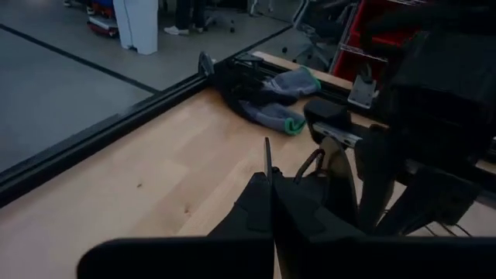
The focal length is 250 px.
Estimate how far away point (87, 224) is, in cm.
26.4
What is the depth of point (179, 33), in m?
3.020
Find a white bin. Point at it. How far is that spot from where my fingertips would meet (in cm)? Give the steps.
Where the fingertips would meet: at (272, 185), depth ≈ 11.0 cm
White bin: at (142, 28), depth ≈ 229.3 cm
Forward = object depth - fingertip depth = 229.3 - 11.0 = 218.3 cm
Right of the fingertips ≈ -99.7 cm
Down from the fingertips ≈ -106.2 cm
Total distance = √(forward² + right² + down²) = √(218.3² + (-99.7)² + (-106.2)²) = 262.4 cm
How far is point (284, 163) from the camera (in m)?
0.390
